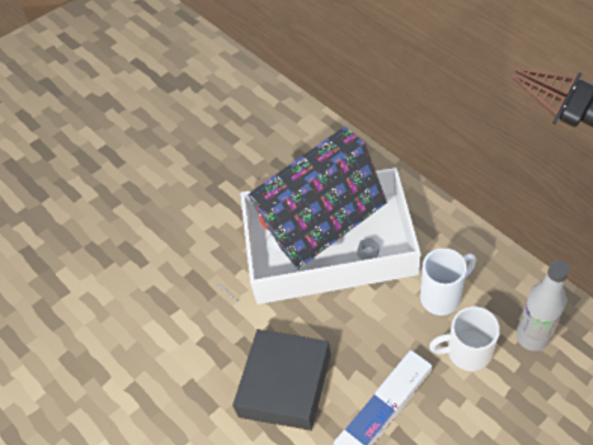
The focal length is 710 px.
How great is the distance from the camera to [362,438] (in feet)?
3.628

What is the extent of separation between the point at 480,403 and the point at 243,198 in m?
0.568

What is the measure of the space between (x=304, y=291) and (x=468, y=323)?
0.990 ft

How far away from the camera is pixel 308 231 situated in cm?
123.8

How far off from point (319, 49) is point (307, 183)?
1.823 meters

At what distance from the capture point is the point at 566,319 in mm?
1216

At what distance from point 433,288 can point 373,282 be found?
14.9 centimetres

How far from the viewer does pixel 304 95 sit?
5.231ft

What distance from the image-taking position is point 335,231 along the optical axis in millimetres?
1275

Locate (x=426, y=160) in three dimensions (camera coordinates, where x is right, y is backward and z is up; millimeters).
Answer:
(465, -2495, 223)

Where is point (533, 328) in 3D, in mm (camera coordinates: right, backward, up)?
(391, -1129, -175)

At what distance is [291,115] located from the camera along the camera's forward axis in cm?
156.3

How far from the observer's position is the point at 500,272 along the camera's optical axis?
1.285m

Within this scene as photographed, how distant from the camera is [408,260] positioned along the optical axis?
125.4 centimetres

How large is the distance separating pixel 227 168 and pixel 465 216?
501mm

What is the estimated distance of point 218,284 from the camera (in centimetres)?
133.4

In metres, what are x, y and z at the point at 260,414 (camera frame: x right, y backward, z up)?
(-0.055, -1.145, -0.304)
